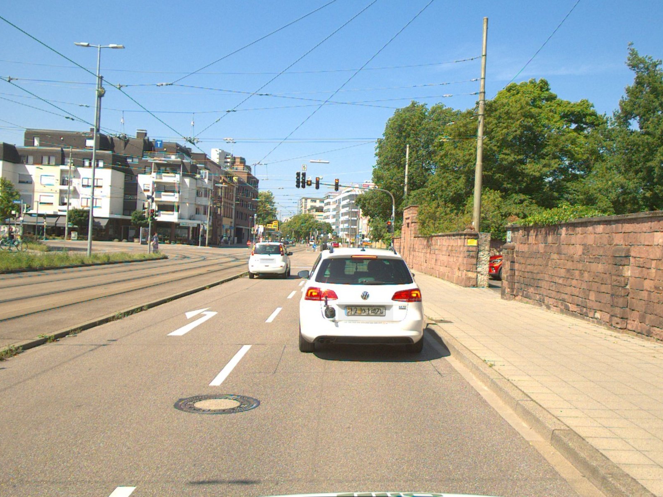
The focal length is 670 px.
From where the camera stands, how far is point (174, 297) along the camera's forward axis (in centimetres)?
1833

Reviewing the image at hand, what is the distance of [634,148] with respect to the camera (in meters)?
42.3

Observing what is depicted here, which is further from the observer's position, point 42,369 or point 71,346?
point 71,346

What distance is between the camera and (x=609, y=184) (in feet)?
140

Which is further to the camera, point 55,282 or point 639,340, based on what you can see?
point 55,282

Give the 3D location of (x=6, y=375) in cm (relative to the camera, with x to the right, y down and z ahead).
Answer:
(-376, 139, 787)

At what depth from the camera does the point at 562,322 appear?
12.7 meters

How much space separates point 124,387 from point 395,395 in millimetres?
2831

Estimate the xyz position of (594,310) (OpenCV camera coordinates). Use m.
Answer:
(5.16, 1.16, 12.95)

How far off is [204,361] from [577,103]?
2023 inches

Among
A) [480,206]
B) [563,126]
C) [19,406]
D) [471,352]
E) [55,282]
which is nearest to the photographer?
[19,406]

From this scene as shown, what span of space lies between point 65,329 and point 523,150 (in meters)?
41.5

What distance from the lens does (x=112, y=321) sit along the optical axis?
1309 cm

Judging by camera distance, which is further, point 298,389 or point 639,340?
point 639,340

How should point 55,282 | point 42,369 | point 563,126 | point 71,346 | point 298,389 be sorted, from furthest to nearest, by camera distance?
point 563,126 > point 55,282 > point 71,346 > point 42,369 > point 298,389

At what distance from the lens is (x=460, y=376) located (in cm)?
793

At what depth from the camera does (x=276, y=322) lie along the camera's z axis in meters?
13.2

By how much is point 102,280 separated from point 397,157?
136ft

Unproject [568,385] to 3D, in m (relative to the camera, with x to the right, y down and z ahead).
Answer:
(2.44, 1.34, 6.82)

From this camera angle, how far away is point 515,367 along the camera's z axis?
7.73 metres

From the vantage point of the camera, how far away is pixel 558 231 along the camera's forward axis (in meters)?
15.3

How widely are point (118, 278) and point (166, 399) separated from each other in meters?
18.7

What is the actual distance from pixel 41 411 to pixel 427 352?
491 centimetres
